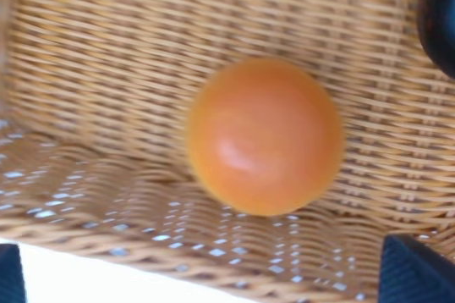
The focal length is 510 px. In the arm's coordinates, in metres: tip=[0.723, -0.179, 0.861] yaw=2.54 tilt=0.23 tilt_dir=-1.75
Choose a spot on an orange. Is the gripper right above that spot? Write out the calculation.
Orange: pixel (265, 130)
Where the gripper would land: (216, 163)
Gap right in the image ≈ 0.021 m
Gap up in the image ≈ 0.016 m
Image right, in the arm's axes = (cos(yaw), sin(yaw)) = (cos(2.54), sin(2.54)) = (-0.824, 0.566)
Image up, in the arm's axes = (-sin(yaw), cos(yaw)) = (-0.566, -0.824)
Move = gap right · image right + gap up · image up = 0.021 · (-0.824, 0.566) + 0.016 · (-0.566, -0.824) = (-0.026, -0.001) m
Goal = tip + move = (0.723, -0.179) + (-0.026, -0.001) = (0.697, -0.180) m
Distance to move = √((-0.026)² + (-0.001)²) = 0.026 m
Lined up (within 0.02 m)? 0.026 ≥ 0.02, so no
